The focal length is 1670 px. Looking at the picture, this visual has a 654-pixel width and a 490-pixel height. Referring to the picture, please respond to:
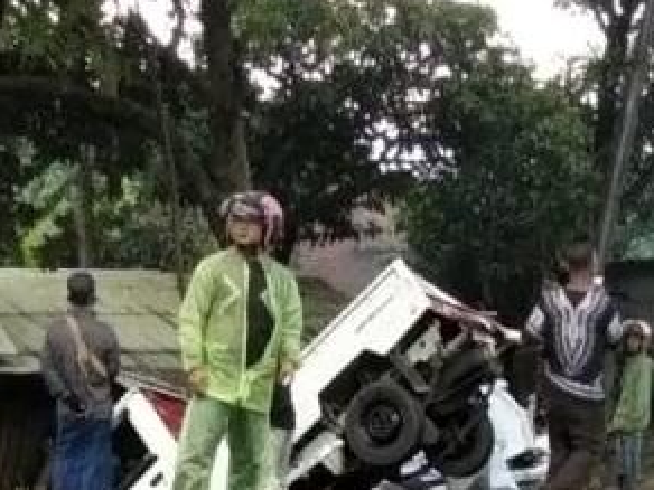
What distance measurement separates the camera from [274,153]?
23.0 metres

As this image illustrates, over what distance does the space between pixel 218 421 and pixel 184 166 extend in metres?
9.59

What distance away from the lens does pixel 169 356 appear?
902 inches

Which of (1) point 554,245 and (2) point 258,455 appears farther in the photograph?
(1) point 554,245

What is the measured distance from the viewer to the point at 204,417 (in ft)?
28.5

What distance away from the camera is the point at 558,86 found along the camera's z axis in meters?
24.7

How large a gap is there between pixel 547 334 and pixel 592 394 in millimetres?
483

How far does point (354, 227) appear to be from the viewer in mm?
24818

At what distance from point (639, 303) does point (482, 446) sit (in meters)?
20.1

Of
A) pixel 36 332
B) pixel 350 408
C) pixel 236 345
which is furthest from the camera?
pixel 36 332

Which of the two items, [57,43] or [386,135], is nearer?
[57,43]

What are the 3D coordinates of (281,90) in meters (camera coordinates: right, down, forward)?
(-0.62, -2.10, 22.67)

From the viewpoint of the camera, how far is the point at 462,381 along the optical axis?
1135 cm

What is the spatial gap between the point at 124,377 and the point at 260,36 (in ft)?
24.4

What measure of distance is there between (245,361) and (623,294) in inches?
919

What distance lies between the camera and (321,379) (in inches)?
464

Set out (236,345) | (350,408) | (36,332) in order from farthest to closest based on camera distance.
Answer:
(36,332) > (350,408) > (236,345)

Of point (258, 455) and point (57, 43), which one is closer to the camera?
point (258, 455)

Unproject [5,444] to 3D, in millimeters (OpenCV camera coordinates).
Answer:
(-4191, 2596, 22273)

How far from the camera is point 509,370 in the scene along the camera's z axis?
1474 cm

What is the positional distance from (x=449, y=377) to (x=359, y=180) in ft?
40.6

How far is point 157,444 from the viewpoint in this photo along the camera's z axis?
1368 centimetres

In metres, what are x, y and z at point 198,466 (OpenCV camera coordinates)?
(-0.66, 1.15, 8.76)
